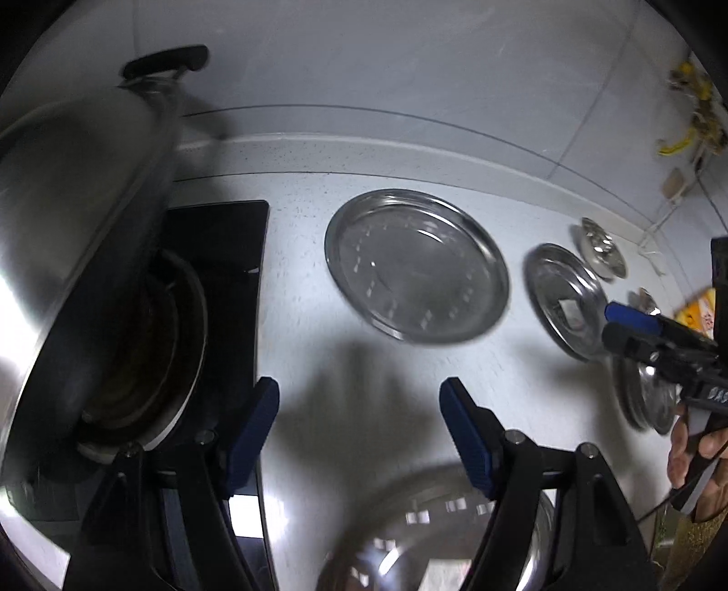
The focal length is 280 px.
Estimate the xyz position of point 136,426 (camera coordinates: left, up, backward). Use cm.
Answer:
(15.2, -8.2, -13.0)

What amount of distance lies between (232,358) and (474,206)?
321 millimetres

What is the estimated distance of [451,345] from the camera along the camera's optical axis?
216 millimetres

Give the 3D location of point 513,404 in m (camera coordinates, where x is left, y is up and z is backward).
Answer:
(-0.128, -0.082, -0.198)

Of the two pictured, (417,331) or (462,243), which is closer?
(417,331)

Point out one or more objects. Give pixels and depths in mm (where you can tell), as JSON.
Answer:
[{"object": "black hob", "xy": [228, 282], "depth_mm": 206}, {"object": "large wok", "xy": [78, 237]}, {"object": "big steel plate", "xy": [432, 537], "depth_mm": 133}, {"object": "small bowl", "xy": [601, 248]}, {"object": "bare steel plate", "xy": [417, 266], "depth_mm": 251}, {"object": "labelled plate", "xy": [567, 300], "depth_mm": 273}]

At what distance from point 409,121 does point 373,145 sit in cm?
5.2

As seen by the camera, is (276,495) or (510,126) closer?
(276,495)

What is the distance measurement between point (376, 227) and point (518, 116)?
0.798 feet

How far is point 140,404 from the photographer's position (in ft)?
0.448

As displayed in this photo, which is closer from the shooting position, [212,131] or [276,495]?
[276,495]

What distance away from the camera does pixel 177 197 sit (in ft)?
0.813

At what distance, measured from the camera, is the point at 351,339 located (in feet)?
0.672

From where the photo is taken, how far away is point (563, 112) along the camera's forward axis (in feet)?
0.750

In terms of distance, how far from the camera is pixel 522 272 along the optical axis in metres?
0.277

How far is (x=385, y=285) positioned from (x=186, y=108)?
287 mm

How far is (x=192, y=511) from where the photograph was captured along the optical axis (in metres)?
0.043

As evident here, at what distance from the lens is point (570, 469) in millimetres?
58
